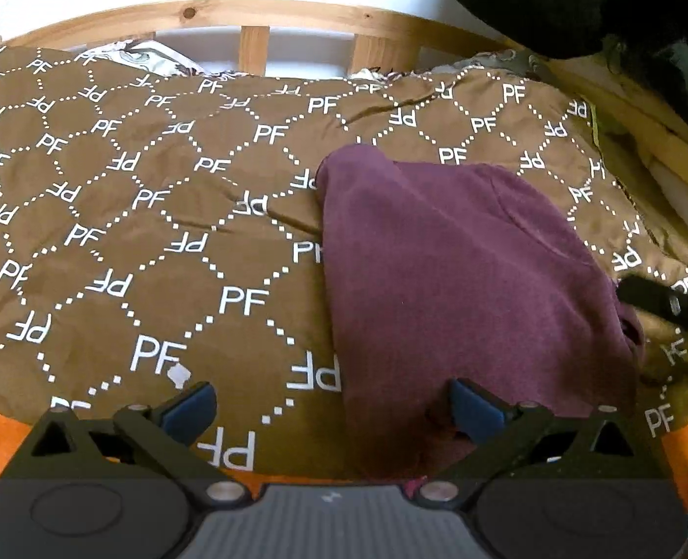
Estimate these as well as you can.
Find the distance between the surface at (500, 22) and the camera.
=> ~35.8 centimeters
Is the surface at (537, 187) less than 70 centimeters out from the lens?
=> yes
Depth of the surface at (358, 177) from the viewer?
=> ~27.0 centimeters
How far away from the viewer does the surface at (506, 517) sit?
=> ~4.6 centimeters
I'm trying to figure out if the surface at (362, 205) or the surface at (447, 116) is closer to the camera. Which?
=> the surface at (362, 205)
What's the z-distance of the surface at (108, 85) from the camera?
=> ~35.0 centimeters
